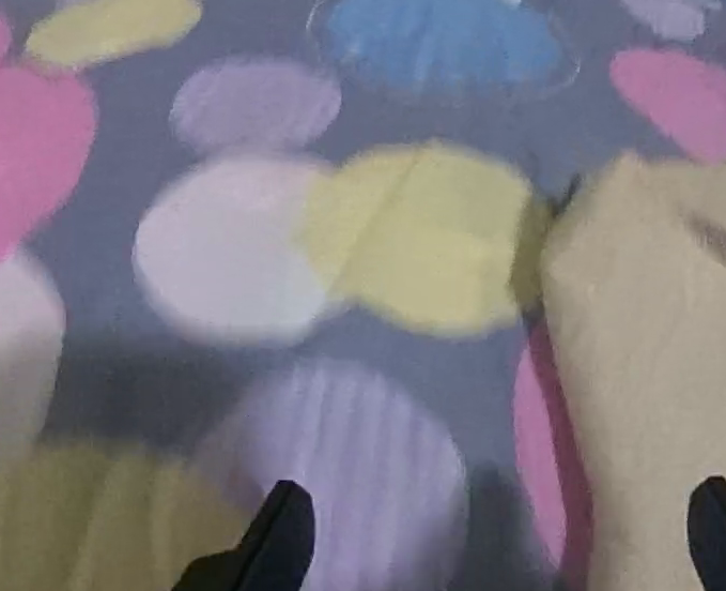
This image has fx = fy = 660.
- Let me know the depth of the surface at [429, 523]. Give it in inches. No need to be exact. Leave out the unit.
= 6
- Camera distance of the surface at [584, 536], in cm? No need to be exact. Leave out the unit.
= 16
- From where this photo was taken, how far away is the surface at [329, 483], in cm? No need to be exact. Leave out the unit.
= 16
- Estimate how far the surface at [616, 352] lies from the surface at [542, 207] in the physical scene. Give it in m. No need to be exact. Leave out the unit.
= 0.08
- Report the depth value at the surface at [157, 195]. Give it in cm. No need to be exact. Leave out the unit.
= 23
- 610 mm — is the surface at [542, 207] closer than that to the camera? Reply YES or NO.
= YES
